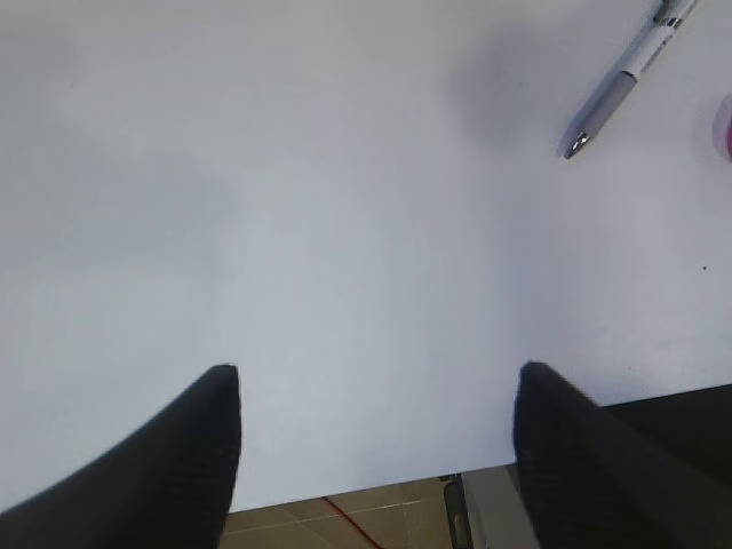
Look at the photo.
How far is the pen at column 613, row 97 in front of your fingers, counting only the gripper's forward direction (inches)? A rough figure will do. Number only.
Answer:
9
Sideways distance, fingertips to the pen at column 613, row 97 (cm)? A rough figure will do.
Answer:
13 to the right
